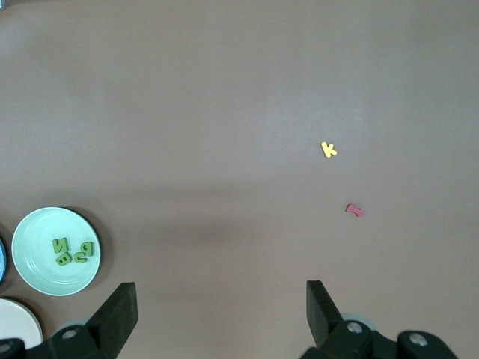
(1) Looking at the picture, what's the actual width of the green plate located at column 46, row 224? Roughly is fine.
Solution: 20 centimeters.
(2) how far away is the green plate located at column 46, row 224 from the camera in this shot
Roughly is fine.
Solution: 64 centimeters.
